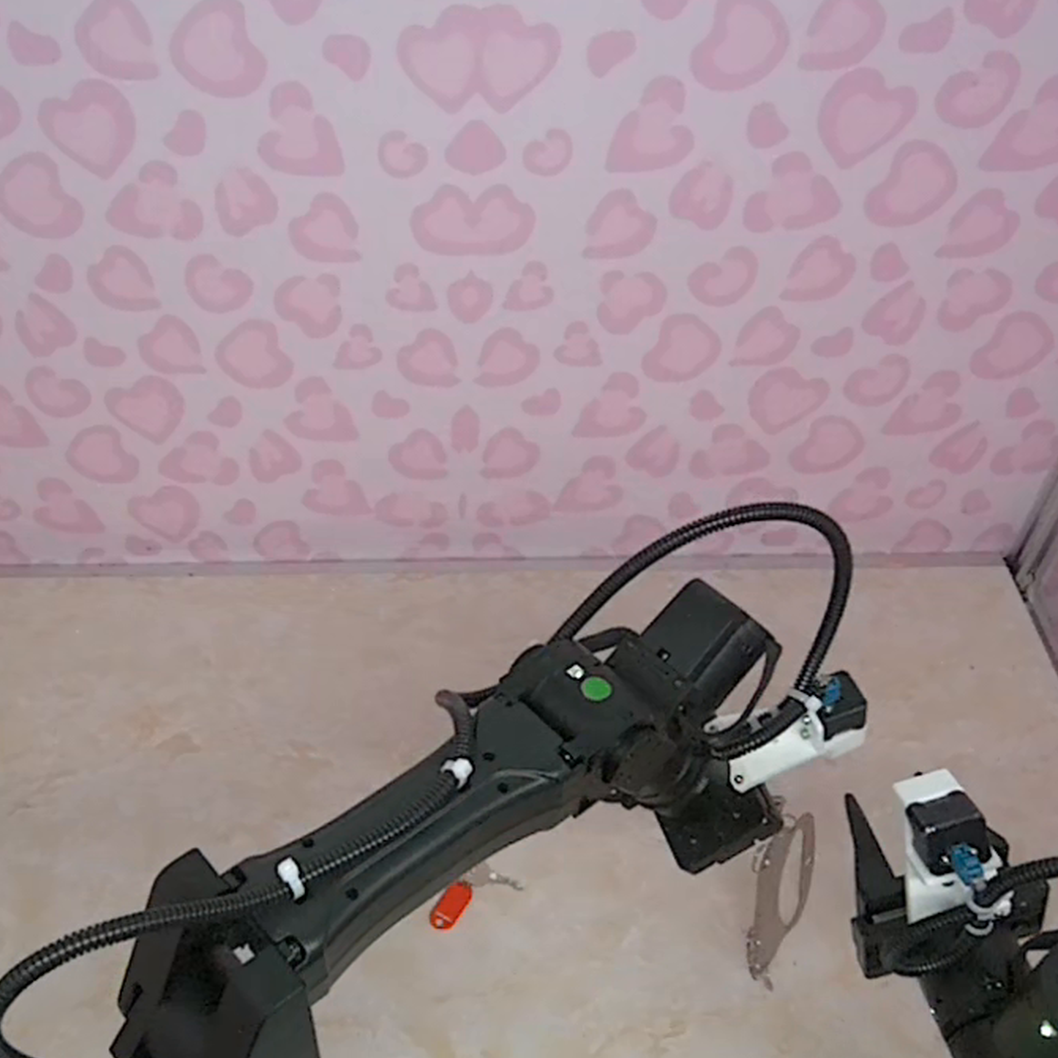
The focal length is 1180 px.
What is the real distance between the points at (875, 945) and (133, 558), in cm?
85.2
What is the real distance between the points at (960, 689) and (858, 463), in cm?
24.0
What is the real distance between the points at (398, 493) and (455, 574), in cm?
10.2
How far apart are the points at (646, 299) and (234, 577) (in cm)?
49.8
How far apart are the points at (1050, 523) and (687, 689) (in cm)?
75.4
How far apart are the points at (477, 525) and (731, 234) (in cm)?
37.5
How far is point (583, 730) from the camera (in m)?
0.596
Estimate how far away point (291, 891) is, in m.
0.539
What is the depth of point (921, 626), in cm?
119.7
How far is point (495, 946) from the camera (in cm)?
96.4
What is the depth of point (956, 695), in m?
1.128
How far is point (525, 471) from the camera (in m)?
1.167
